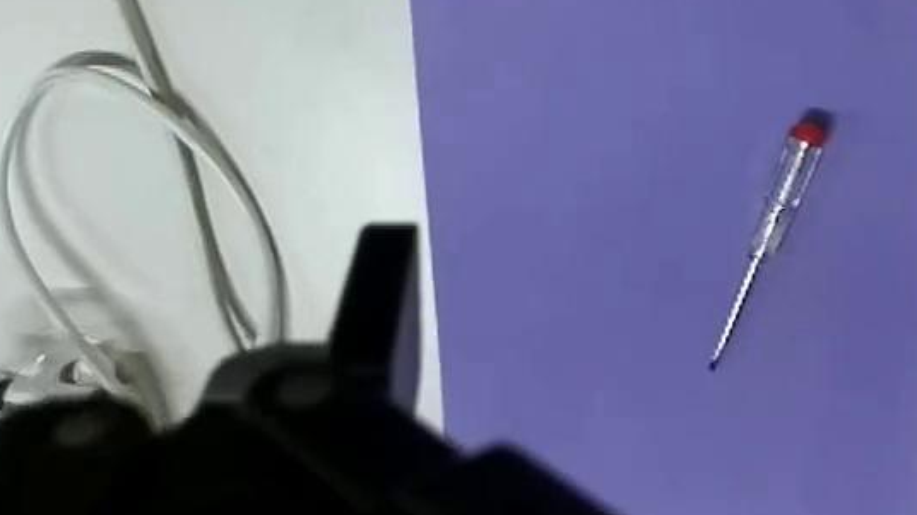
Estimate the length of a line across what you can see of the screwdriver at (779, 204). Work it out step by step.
Actual size ≈ 14.3 cm
Opposite edges: (714, 368), (817, 112)
Size in the image = sqrt((817 - 714)^2 + (368 - 112)^2) = 276 px
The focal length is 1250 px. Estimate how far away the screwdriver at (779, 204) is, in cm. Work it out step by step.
Distance = focal length * actual size / size in the image = 1250 * 14.3 / 276 = 64.8 cm
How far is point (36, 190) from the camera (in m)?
0.735
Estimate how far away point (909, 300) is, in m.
0.609
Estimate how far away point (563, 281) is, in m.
0.657
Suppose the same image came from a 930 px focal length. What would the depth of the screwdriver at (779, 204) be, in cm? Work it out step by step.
Distance = focal length * actual size / size in the image = 930 * 14.3 / 276 = 48.2 cm
